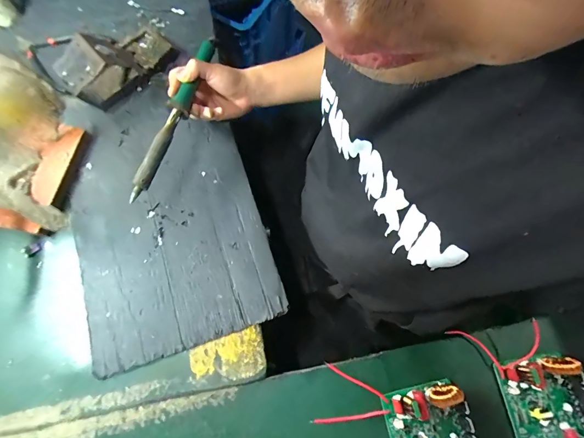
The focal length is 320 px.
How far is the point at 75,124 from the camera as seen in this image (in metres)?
0.479

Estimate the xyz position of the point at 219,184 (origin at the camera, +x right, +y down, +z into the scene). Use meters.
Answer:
(-0.110, -0.053, 0.483)

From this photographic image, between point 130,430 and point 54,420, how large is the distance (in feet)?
0.310

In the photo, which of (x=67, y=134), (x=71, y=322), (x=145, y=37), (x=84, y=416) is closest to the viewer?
(x=84, y=416)

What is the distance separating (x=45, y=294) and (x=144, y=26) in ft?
1.519

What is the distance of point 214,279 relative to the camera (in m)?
0.442

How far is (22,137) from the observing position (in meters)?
0.442

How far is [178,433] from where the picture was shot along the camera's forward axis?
38.7 cm

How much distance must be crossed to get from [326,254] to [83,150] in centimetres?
40.3

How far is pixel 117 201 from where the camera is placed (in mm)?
479

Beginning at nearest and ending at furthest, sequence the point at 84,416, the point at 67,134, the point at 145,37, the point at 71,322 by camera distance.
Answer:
the point at 84,416, the point at 71,322, the point at 67,134, the point at 145,37

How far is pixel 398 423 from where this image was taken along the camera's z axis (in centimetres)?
39.1

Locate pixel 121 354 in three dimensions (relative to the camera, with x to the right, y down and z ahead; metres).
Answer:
(-0.217, 0.173, 0.405)

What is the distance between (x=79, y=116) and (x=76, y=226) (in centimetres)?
16.9

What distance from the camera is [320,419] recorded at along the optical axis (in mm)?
399

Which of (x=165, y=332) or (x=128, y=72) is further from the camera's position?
(x=128, y=72)

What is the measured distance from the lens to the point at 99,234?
0.451 meters

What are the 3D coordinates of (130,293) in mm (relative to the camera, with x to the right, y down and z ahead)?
(-219, 102, 432)

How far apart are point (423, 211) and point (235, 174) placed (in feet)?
1.080

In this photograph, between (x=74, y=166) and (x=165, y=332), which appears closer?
(x=165, y=332)

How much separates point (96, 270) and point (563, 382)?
2.100ft

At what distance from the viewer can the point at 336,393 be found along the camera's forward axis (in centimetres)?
42.2
